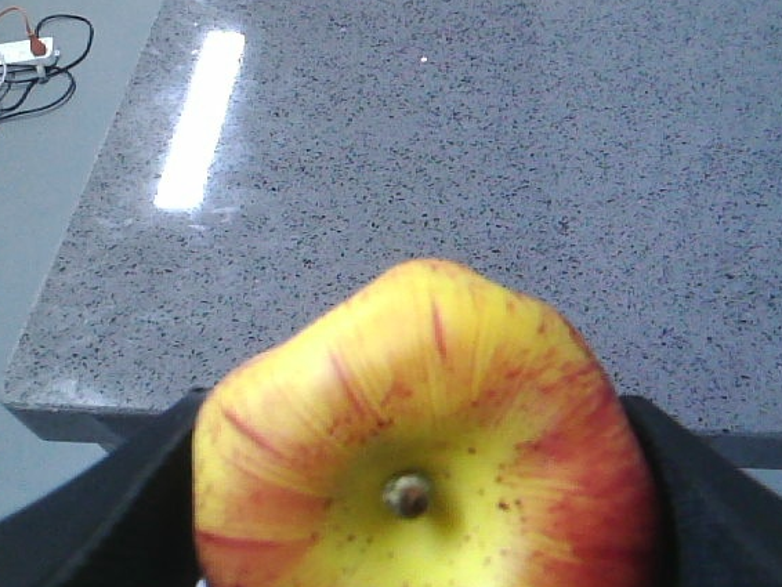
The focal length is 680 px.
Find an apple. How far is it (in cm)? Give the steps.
Position in the image: (428, 459)
Edges: (194, 441), (636, 441)
Apparent size = 636 - 194 = 442 px
True size ≈ 5.9 cm
Depth = focal length * true size / apparent size = 680 * 5.9 / 442 = 9.1 cm
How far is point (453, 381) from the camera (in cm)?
8.8
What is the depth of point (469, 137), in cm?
39.7
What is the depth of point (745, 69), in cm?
43.6
